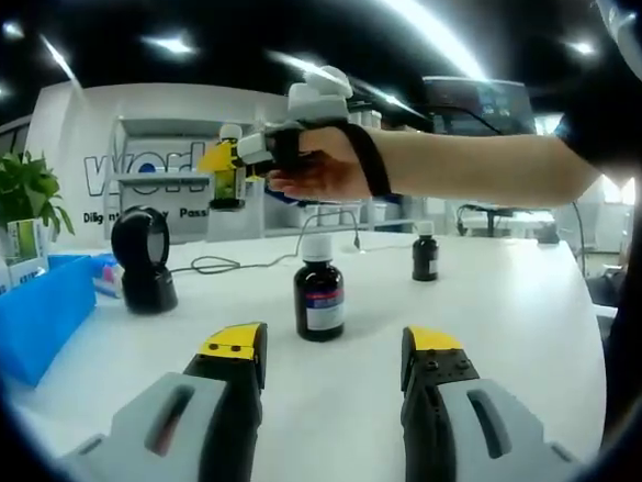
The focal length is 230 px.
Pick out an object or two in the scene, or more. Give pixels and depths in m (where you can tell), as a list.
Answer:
- black ring-shaped scanner [144,260]
- cable [232,265]
- white table [495,313]: 0.222 m
- smaller dark bottle [425,254]: 0.382 m

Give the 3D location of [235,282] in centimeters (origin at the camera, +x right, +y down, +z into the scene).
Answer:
(-16.7, 8.2, 42.7)

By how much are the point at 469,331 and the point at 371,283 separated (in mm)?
215

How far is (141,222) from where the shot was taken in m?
0.241

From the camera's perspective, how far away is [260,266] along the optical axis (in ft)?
1.845

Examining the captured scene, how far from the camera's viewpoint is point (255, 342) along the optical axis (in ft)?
0.308

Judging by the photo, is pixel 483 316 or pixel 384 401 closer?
pixel 384 401

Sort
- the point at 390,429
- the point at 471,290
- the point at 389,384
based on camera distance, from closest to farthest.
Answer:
the point at 390,429, the point at 389,384, the point at 471,290

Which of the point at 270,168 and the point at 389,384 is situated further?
the point at 270,168

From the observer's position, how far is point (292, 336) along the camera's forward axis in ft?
0.766

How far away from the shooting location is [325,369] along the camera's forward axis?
176 mm

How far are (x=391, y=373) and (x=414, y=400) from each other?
4.48 inches

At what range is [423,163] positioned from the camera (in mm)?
200

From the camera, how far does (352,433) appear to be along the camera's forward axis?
10.7 cm

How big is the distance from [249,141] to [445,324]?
0.295m

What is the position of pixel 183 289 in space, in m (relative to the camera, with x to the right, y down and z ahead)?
(-0.256, 0.091, 0.373)

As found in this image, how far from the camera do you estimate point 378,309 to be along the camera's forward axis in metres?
0.293

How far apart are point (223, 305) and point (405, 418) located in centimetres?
30.1
